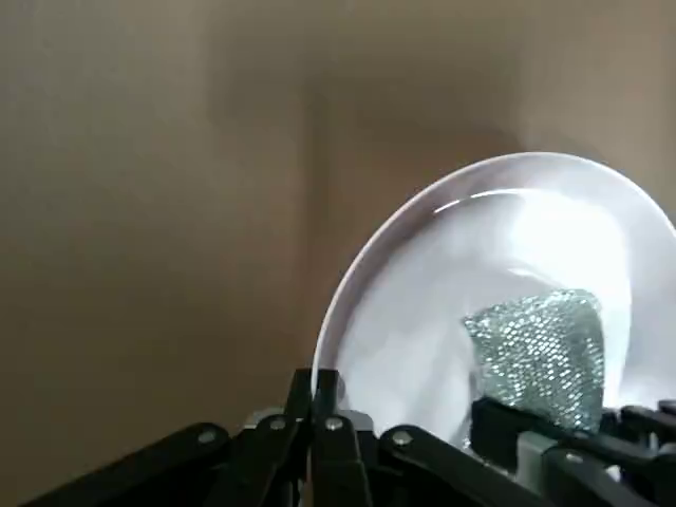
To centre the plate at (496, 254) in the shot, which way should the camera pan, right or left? Right.
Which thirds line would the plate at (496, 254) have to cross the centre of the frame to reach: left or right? Left.
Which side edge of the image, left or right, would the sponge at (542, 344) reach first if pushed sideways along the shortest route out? Right.
